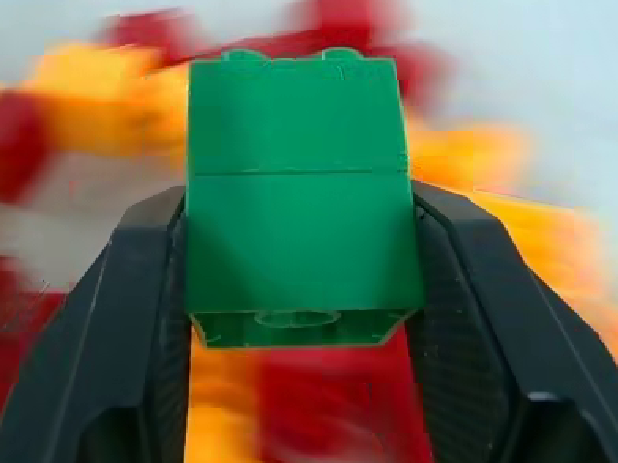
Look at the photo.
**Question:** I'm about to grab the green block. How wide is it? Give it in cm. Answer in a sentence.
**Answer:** A grasp on the green block requires a jaw opening of about 3.3 cm.

